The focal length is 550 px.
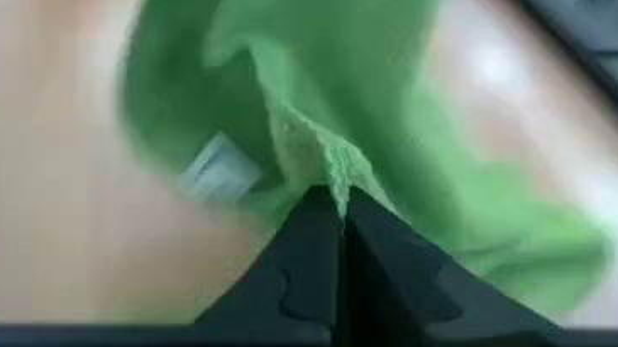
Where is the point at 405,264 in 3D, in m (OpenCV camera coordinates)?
(0.012, 0.012, 0.075)

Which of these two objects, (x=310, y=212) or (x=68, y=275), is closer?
(x=310, y=212)

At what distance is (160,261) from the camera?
0.709 ft

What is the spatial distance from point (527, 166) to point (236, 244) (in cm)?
20.2

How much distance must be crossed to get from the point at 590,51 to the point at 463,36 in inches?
4.27

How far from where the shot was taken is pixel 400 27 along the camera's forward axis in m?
0.140

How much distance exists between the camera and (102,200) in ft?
0.733

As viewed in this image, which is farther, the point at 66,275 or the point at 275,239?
the point at 66,275

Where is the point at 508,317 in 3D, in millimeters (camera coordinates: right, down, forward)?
(21, 15, 62)

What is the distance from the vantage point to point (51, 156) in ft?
0.745

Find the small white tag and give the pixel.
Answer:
(222, 171)

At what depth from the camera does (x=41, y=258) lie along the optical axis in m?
0.199

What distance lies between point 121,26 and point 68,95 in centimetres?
6.4

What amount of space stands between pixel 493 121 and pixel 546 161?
0.040 meters

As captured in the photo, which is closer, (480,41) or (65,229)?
(65,229)

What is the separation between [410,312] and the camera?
0.064 metres

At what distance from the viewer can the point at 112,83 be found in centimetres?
26.7

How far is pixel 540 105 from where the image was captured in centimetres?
40.4
